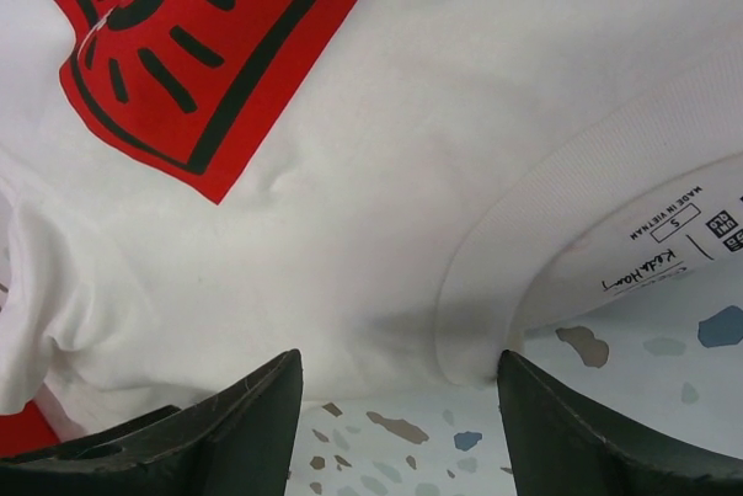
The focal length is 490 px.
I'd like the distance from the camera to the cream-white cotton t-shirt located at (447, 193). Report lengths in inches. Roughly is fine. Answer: 6 inches
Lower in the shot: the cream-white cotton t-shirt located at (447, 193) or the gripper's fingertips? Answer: the gripper's fingertips
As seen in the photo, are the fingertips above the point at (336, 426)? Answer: yes
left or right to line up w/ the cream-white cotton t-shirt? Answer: right
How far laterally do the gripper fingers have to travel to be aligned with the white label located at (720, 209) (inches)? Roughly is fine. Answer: right 3 inches
